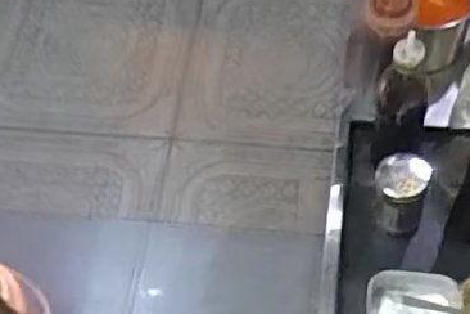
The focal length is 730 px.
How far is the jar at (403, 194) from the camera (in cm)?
90.0
